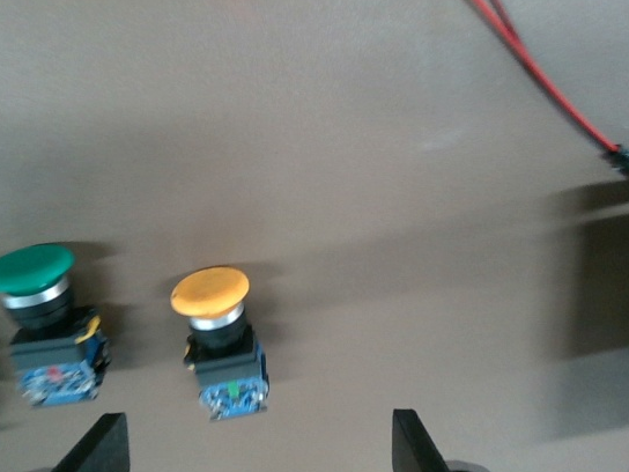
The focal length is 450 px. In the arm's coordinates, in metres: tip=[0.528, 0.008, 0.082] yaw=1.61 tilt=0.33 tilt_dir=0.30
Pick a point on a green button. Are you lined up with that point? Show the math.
Green button: at (29, 270)
Going straight down, the gripper lands at: (257, 298)
Offset right in the image: about -0.105 m
Offset up in the image: about 0.036 m
Image right, in the arm's axes = (cos(yaw), sin(yaw)) = (cos(1.61), sin(1.61)) = (-0.039, 0.999)
Image up, in the arm's axes = (-sin(yaw), cos(yaw)) = (-0.999, -0.039)
Move = offset right * image right + offset up * image up = -0.105 * (-0.039, 0.999) + 0.036 * (-0.999, -0.039) = (-0.032, -0.106) m
Goal = tip + move = (0.528, 0.008) + (-0.032, -0.106) = (0.496, -0.098) m
Length of the move = sqrt((-0.032)^2 + (-0.106)^2) = 0.111 m
Lined up (within 0.02 m)? 0.111 >= 0.02, so no
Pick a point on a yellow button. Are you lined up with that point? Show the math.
Yellow button: at (212, 292)
Going straight down, the gripper lands at: (257, 298)
Offset right in the image: about -0.021 m
Offset up in the image: about 0.020 m
Image right, in the arm's axes = (cos(yaw), sin(yaw)) = (cos(1.61), sin(1.61)) = (-0.039, 0.999)
Image up, in the arm's axes = (-sin(yaw), cos(yaw)) = (-0.999, -0.039)
Move = offset right * image right + offset up * image up = -0.021 * (-0.039, 0.999) + 0.020 * (-0.999, -0.039) = (-0.019, -0.022) m
Goal = tip + move = (0.528, 0.008) + (-0.019, -0.022) = (0.509, -0.014) m
Length of the move = sqrt((-0.019)^2 + (-0.022)^2) = 0.029 m
Lined up (within 0.02 m)? 0.029 >= 0.02, so no
